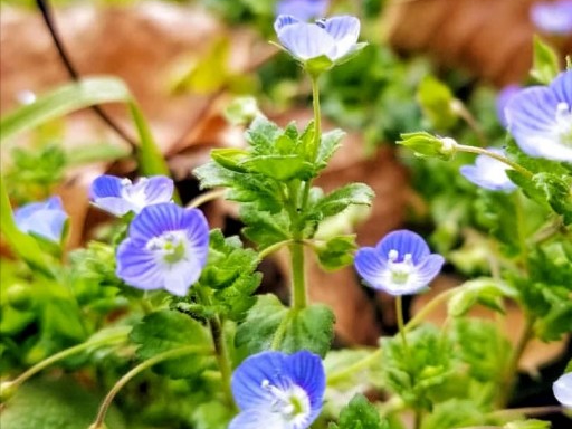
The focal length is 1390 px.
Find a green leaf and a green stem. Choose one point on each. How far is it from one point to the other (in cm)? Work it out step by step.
Green leaf: pixel (289, 324), depth: about 14.0 cm
Green stem: pixel (68, 353), depth: about 14.8 cm
Difference across the image: about 2.4 cm
Depth difference = 14.8 - 14.0 = 0.8 cm
Distance = sqrt(difference across the image^2 + depth difference^2) = sqrt(2.4^2 + 0.8^2) = 2.5 cm
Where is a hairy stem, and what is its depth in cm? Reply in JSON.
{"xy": [139, 371], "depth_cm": 14.0}
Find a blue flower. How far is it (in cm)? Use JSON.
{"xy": [565, 116], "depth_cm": 12.6}
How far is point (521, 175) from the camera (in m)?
0.135
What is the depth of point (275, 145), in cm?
13.2
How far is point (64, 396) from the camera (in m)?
0.158
